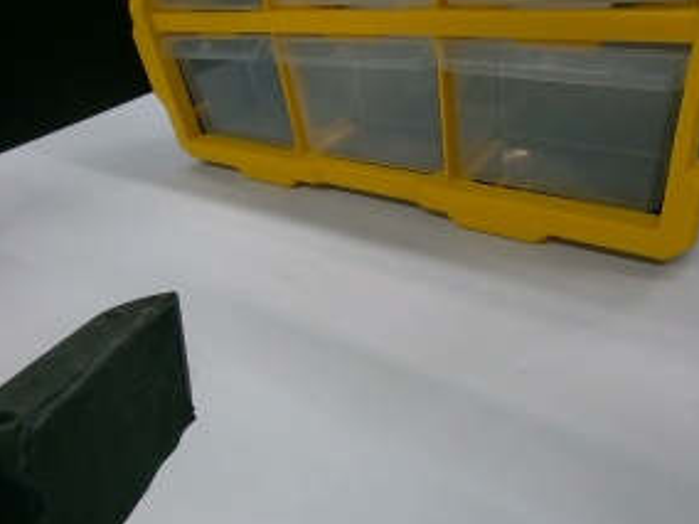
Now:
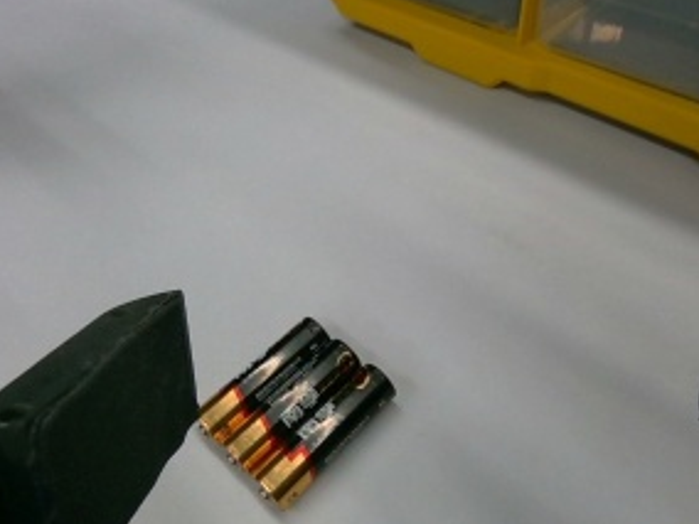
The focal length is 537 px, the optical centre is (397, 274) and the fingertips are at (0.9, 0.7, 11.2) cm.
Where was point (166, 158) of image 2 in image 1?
[48, 267]
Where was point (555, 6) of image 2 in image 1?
[325, 126]
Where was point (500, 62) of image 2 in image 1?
[291, 168]
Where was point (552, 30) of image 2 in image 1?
[324, 142]
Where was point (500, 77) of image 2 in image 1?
[294, 178]
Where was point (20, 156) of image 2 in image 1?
out of view
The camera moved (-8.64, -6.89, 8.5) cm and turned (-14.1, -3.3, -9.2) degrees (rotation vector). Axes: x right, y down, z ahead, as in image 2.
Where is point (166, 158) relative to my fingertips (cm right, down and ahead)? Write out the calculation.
In image 1: (48, 267)
Lens distortion: small
Corrected for the turn = (48, 267) rotated by (14.1, 3.3, 9.2) degrees = (92, 80)
Disparity in y = 80 - 158 = -78 px
Pixels from centre = 80 - 274 = -194 px
Depth = (focal length * move down - pixels from centre * move ahead) / disparity = (537 * (-6.89) - (-194) * 8.5) / (-78) = (-3699.93 - (-1649)) / (-78) = -2050.93 / (-78) = 26.3 cm
Right of the camera = (x - centre x) * depth / focal length = (166 - 397) * 26.3 / 537 = -11.3 cm
Down from the camera = (y - centre y) * depth / focal length = (158 - 274) * 26.3 / 537 = -5.7 cm
Offset = (right, down, depth) - fingertips = (-11.3, -5.7, 26.3) - (0.9, 0.7, 11.2) = (-12.2, -6.4, 15.1) cm
If I closed now, would that point be between the fingertips? no
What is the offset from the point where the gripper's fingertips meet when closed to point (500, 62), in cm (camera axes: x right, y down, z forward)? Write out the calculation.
In image 1: (291, 168)
Lens distortion: small
Corrected for the turn = (291, 168) rotated by (14.1, 3.3, 9.2) degrees = (346, 8)
Disparity in x = 346 - 500 = -154 px
Pixels from centre = 346 - 397 = -51 px
Depth = (focal length * move right - pixels from centre * move ahead) / disparity = (537 * (-8.64) - (-51) * 8.5) / (-154) = (-4639.68 - (-433.5)) / (-154) = -4206.18 / (-154) = 27.3 cm
Right of the camera = (x - centre x) * depth / focal length = (500 - 397) * 27.3 / 537 = 5.2 cm
Down from the camera = (y - centre y) * depth / focal length = (62 - 274) * 27.3 / 537 = -10.8 cm
Offset = (right, down, depth) - fingertips = (5.2, -10.8, 27.3) - (0.9, 0.7, 11.2) = (4.3, -11.5, 16.1) cm
If I closed now, would that point be between the fingertips? no
